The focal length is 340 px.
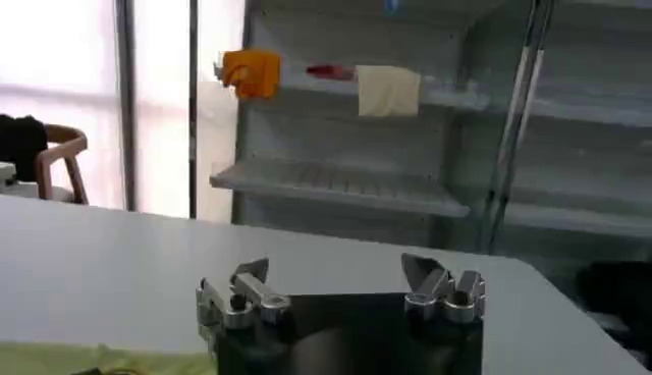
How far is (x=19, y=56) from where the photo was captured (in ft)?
5.816

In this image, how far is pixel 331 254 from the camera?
56.4 centimetres

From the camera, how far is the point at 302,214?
5.124 ft

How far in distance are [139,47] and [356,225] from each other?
141.2 centimetres

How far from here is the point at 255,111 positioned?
1486mm

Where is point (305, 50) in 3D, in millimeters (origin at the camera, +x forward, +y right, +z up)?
(1432, -105, 610)

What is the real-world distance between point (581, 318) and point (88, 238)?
73.1 cm

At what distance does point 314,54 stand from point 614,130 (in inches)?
51.46

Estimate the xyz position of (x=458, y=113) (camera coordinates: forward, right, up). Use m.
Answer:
(1.406, 0.540, 0.336)

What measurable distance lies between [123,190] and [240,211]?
81.5 centimetres

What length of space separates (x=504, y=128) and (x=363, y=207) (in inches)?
27.88

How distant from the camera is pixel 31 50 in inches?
69.26

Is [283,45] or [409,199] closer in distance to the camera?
[409,199]

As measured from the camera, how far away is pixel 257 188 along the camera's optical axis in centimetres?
115.9

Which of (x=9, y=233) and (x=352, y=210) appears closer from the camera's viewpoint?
(x=9, y=233)

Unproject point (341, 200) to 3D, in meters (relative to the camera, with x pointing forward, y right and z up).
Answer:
(1.158, 0.041, -0.021)

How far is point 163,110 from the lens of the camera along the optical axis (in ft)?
5.783

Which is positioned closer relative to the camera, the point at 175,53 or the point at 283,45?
the point at 283,45

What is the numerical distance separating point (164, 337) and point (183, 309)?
4.8 centimetres

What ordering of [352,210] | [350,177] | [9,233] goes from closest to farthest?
[9,233] < [350,177] < [352,210]

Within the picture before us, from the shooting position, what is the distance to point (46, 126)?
66.36 inches

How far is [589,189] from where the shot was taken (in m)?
1.472

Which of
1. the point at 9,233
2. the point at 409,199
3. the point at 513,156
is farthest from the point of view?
the point at 409,199
